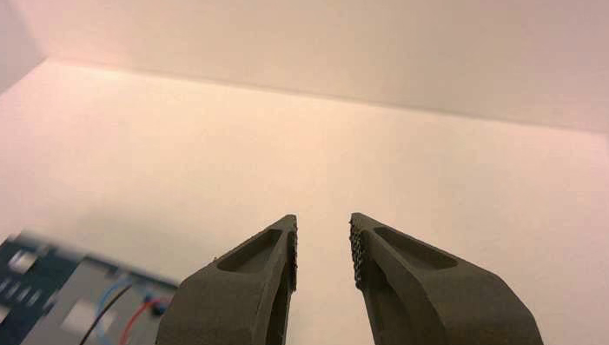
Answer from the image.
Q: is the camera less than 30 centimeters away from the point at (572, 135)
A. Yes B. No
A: B.
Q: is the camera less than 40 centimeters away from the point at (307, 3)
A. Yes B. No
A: B.
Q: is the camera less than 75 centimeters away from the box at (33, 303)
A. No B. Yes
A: B.
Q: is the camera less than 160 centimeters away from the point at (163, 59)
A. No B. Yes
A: B.
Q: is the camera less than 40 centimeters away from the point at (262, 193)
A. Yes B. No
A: B.
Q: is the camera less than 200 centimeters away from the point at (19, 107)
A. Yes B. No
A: A.
